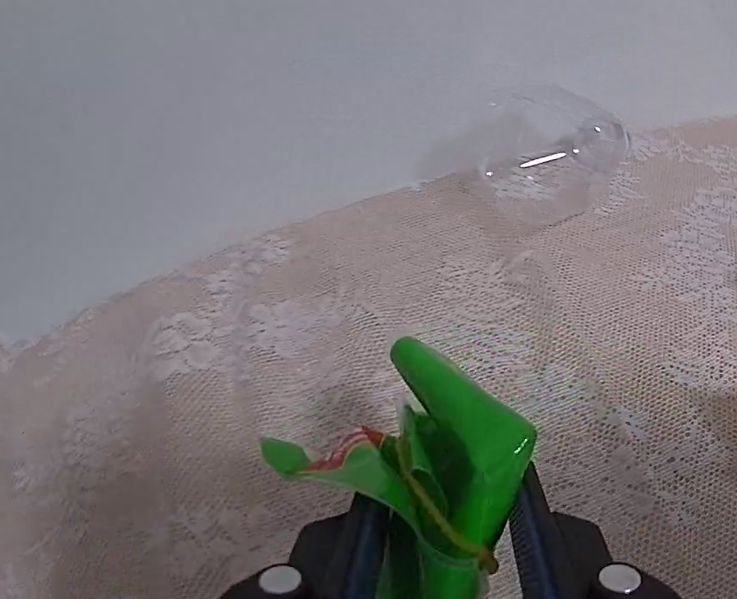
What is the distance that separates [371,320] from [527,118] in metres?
0.152

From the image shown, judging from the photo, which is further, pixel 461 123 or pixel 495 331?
pixel 461 123

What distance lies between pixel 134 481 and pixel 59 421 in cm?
6.0

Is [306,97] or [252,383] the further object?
[306,97]

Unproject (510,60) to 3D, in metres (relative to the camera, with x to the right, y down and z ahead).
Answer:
(0.071, -0.130, 0.259)

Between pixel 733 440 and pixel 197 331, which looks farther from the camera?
pixel 197 331

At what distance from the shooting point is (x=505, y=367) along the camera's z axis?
207mm

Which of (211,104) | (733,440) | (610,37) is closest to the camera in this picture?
(733,440)

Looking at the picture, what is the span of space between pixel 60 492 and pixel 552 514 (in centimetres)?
20.2

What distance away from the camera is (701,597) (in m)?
0.132

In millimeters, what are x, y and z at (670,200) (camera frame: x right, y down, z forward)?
(171, -62, 270)

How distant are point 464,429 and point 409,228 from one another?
17.4 cm

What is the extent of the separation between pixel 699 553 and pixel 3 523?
0.936 ft

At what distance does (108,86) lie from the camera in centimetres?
20.5

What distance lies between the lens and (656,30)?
0.266 meters

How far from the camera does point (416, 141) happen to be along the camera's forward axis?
277 millimetres

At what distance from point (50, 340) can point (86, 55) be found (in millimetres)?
147

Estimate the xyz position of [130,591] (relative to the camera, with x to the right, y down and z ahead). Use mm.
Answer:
(-92, 103, 161)

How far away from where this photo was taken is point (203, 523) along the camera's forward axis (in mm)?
177

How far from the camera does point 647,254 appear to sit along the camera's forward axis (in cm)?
24.2

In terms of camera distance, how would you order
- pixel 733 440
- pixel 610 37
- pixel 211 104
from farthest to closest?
1. pixel 610 37
2. pixel 211 104
3. pixel 733 440

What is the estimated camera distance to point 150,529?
177 mm

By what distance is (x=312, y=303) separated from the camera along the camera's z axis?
244mm
